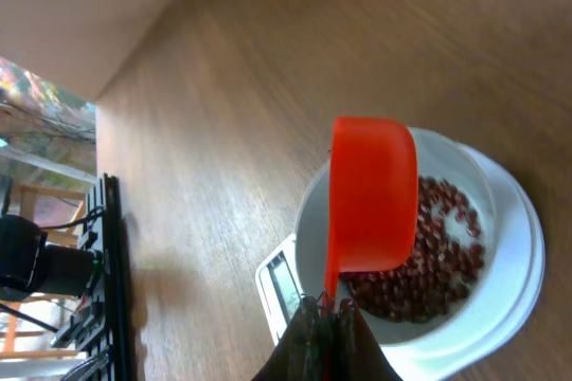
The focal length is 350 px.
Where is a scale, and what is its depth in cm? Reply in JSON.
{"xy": [500, 307], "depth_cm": 18.5}
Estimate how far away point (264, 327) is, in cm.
31.7
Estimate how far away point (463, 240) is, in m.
0.201
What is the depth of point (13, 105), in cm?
207.1
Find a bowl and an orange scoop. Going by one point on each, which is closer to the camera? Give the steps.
Bowl: pixel (446, 163), depth ≈ 20.0 cm
Orange scoop: pixel (373, 162), depth ≈ 10.3 cm
Depths: 10.3 < 20.0
Closer: orange scoop
